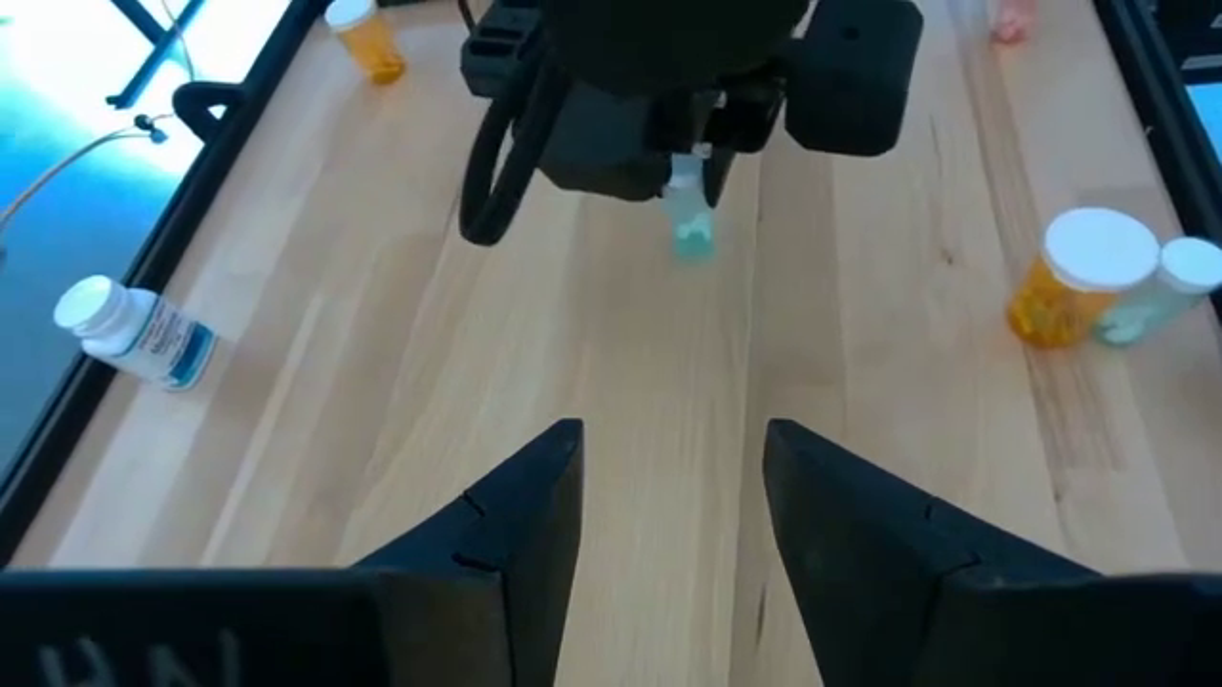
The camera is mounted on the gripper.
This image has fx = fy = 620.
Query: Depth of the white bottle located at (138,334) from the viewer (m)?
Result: About 0.402 metres
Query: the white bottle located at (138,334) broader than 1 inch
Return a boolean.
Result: True
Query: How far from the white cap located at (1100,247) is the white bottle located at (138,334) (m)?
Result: About 0.554 metres
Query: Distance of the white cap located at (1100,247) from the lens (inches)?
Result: About 11.2 inches
